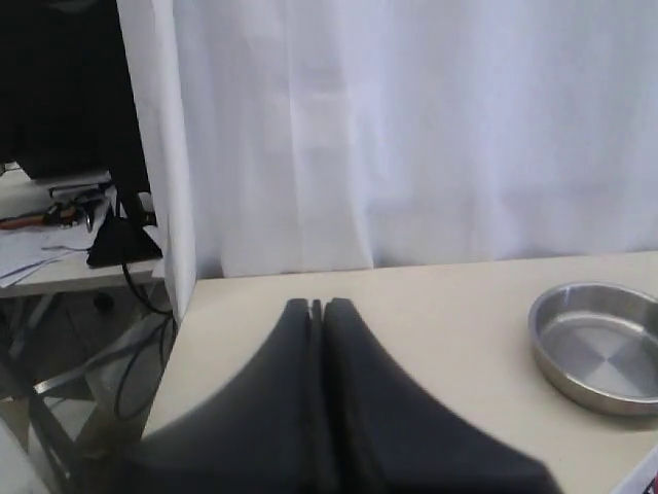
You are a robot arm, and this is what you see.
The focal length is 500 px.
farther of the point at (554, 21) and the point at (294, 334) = the point at (554, 21)
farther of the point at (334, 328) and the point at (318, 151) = the point at (318, 151)
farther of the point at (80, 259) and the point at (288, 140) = the point at (80, 259)
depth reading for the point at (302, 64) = 23.4 inches
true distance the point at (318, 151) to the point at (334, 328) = 22.4 inches
